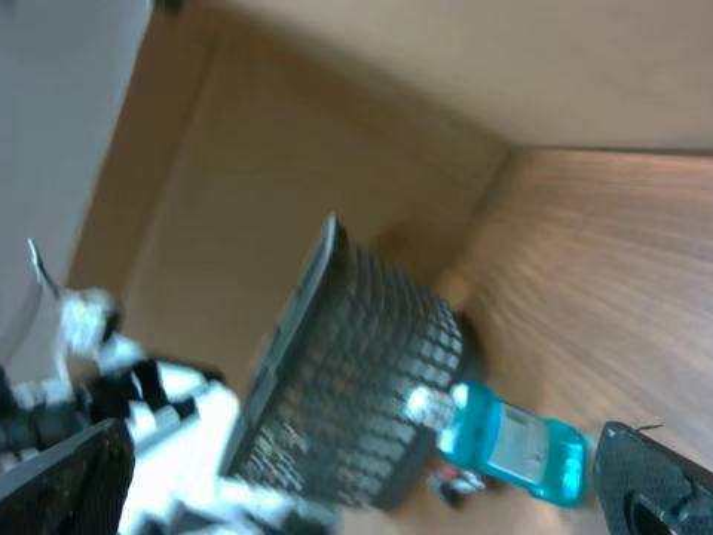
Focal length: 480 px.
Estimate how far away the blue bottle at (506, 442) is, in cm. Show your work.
Physical size ≈ 17.1 cm
Opposite edges: (409, 396), (584, 479)
Size in the image = √((584 - 409)² + (479 - 396)²) = 194 px
Depth = focal length · physical size / size in the image = 480 · 17.1 / 194 = 42.3 cm
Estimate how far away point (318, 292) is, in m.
0.609
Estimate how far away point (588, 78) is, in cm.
48.9
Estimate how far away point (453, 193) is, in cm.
102.4
